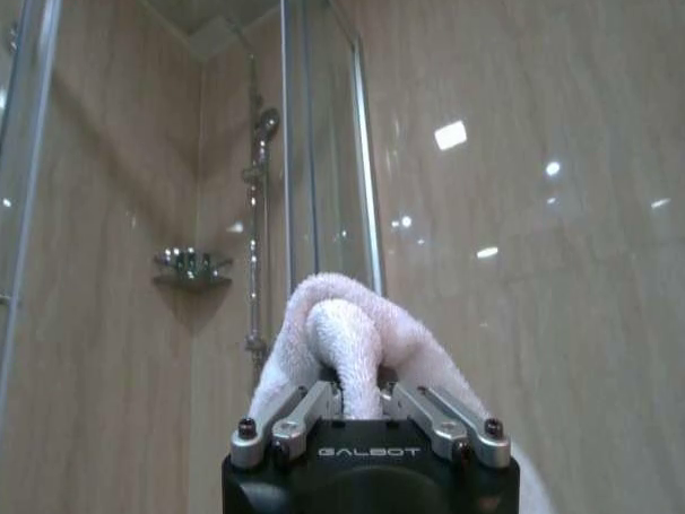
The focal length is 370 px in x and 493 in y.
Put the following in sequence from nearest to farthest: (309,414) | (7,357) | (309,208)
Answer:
(309,414) → (7,357) → (309,208)

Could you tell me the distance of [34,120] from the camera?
2.322 ft

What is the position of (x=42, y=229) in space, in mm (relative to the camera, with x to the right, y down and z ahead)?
(-914, -62, 1099)

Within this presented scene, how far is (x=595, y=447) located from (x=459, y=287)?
0.430m

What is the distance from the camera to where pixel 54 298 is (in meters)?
1.098

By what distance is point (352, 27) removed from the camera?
1315 mm

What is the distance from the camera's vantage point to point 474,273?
1073mm

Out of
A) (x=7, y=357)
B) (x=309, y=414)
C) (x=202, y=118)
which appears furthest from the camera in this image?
(x=202, y=118)

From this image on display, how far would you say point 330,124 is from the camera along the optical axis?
1105 mm

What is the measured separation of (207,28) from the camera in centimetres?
159.2

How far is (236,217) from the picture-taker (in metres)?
1.527

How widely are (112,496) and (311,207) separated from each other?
97.7 centimetres

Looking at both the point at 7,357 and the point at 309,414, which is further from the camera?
the point at 7,357

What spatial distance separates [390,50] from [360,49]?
0.114m

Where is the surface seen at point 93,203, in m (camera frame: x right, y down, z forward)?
(-0.860, -0.138, 1.249)

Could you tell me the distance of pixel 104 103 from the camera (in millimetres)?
1338

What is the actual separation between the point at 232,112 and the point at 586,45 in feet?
4.308

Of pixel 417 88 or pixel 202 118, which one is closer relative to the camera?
pixel 417 88

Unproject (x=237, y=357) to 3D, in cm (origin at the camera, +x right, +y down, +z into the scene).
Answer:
(-39.8, 28.7, 139.6)

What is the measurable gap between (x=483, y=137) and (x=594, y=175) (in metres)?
0.303

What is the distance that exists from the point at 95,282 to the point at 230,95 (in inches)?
32.11

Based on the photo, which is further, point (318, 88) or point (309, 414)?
point (318, 88)

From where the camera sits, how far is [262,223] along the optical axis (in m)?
1.481
